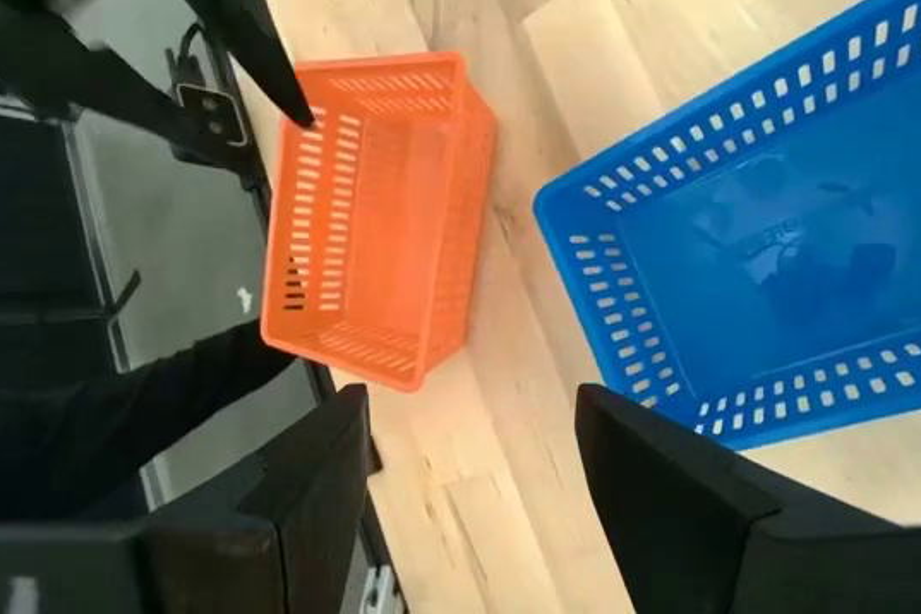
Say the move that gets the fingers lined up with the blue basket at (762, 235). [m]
right: 0.125 metres, up: 0.004 metres
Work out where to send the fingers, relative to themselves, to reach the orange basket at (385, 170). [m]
left: 0.036 metres, up: 0.016 metres, forward: 0.246 metres
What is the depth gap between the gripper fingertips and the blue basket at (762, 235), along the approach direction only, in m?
approx. 0.126 metres
